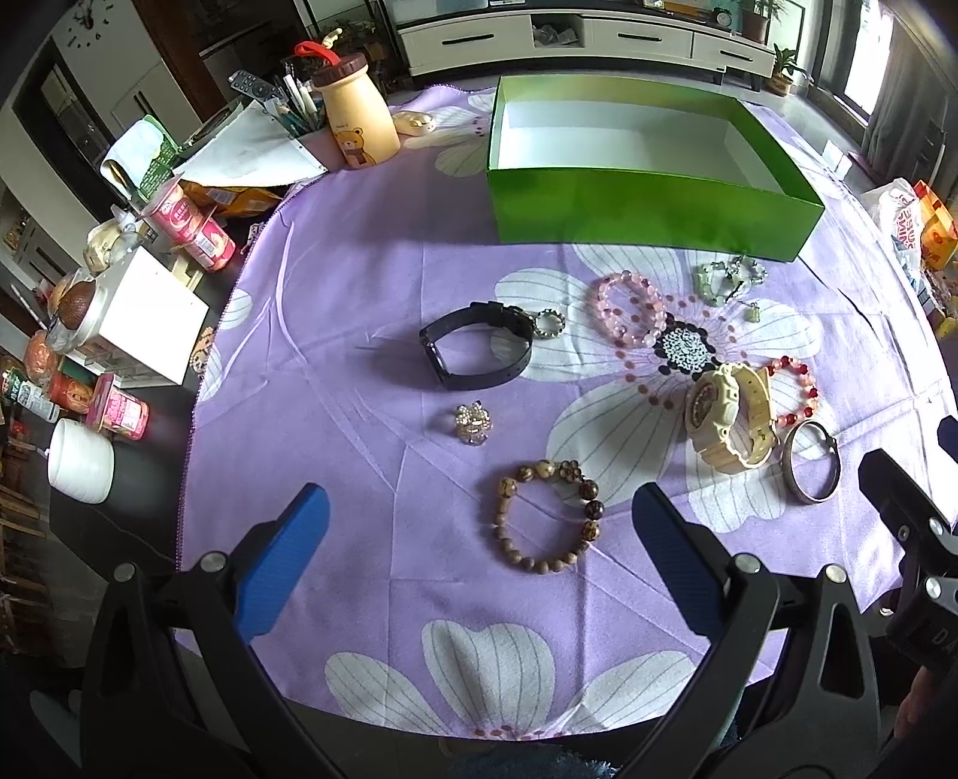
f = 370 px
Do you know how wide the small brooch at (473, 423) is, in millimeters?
22 millimeters
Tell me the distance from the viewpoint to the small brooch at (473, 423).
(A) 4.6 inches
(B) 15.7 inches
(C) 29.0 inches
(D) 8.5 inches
D
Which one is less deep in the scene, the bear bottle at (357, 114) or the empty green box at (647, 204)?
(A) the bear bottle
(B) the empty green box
B
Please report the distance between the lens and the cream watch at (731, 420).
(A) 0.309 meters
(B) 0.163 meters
B
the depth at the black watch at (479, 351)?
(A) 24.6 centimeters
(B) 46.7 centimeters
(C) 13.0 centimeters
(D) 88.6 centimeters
A
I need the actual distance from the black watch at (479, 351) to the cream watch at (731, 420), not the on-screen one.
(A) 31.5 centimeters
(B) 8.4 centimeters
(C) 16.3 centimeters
C
